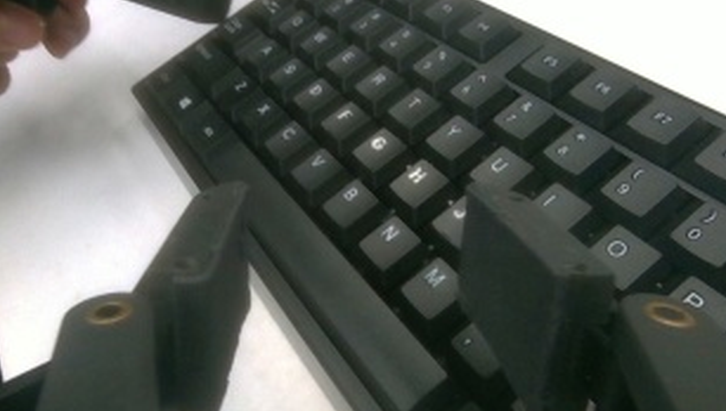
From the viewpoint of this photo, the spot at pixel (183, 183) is 0.205 m away.
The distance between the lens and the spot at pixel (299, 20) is 0.215 m.
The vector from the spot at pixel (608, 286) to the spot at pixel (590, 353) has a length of 0.010 m.
